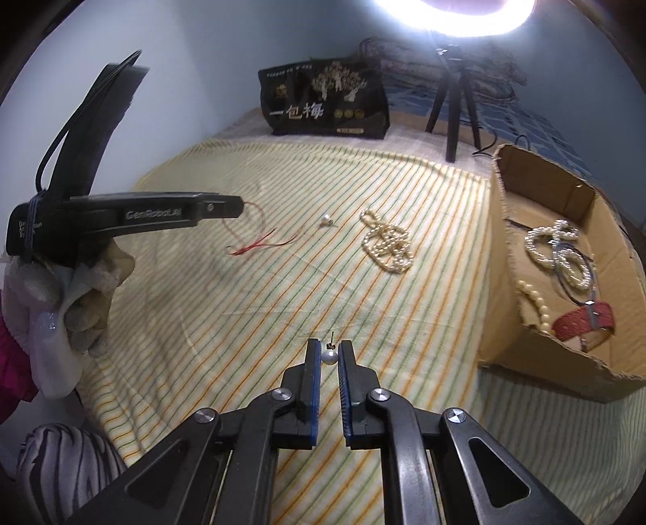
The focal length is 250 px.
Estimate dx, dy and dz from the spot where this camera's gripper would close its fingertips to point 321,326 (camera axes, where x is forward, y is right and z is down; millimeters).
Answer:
(44, -4, -5)

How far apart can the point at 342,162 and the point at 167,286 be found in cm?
26.7

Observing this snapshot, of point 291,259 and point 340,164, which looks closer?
point 291,259

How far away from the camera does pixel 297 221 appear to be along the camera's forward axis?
0.246 metres

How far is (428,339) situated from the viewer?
15.5cm

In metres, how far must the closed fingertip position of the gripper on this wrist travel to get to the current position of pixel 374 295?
0.069

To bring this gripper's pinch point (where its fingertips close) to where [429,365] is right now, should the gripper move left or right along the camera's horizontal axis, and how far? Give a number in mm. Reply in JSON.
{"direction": "right", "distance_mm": 67}

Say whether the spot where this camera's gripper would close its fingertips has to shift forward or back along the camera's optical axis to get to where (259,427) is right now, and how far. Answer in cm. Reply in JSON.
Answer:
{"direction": "back", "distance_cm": 7.1}

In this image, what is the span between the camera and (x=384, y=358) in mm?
154

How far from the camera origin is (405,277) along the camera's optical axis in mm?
188

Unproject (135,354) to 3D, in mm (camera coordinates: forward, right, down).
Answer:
(176, -178, 69)

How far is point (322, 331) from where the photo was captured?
6.73 inches

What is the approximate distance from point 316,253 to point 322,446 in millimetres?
152

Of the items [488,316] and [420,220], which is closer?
[488,316]

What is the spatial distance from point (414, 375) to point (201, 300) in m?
0.183

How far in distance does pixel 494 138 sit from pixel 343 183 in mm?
396

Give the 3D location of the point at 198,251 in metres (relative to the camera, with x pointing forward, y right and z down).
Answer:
(0.242, -0.136, -0.032)

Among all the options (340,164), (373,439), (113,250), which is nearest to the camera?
(373,439)

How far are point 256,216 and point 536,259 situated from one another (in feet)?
0.968

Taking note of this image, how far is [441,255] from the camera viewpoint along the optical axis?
7.68 inches

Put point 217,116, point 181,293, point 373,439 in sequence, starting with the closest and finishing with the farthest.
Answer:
point 373,439 < point 181,293 < point 217,116

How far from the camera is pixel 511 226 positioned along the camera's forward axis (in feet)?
0.666

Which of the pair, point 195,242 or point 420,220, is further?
point 195,242

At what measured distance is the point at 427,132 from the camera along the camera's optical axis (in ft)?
1.255

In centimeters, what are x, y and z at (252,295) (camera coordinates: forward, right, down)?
(19.8, -5.9, 1.1)

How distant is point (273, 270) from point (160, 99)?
1.712ft

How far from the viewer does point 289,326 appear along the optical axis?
176 millimetres
